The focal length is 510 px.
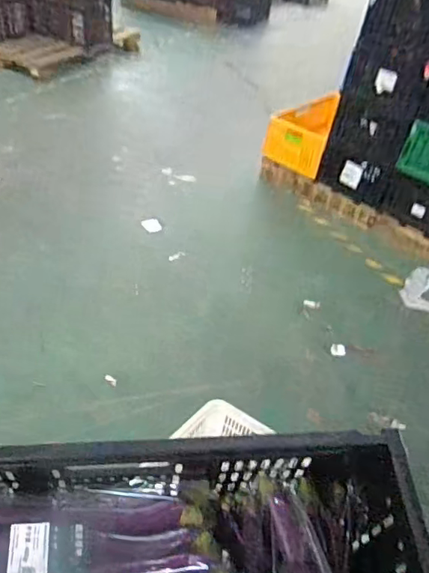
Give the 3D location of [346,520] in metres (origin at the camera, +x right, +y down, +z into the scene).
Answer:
(0.157, 0.275, 0.586)

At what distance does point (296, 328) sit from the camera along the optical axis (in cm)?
260.8

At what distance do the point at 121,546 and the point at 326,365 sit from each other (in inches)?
80.74

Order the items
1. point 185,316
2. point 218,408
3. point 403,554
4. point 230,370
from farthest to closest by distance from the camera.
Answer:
1. point 185,316
2. point 230,370
3. point 218,408
4. point 403,554

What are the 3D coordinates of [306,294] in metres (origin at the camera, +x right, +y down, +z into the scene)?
(0.484, 0.072, 2.948)

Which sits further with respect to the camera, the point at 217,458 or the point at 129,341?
the point at 129,341

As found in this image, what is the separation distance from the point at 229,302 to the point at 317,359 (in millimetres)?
591

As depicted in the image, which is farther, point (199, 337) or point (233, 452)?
point (199, 337)

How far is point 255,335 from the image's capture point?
2.596 metres

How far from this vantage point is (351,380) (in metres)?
2.397

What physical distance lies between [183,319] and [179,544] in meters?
2.220

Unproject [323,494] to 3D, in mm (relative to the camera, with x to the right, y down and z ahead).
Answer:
(130, 245, 591)

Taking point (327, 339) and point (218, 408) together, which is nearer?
point (218, 408)

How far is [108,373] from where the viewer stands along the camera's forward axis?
86.97 inches

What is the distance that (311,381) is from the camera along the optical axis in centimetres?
240.7

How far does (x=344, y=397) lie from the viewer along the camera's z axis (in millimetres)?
2367

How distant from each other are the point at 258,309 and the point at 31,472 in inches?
89.58

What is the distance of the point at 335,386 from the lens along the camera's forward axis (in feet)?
7.843

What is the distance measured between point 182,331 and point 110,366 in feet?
1.610

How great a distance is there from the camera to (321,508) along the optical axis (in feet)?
1.907

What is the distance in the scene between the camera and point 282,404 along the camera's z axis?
2.384 m

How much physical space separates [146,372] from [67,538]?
1866 millimetres

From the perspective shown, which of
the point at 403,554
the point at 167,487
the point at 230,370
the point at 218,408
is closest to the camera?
the point at 403,554
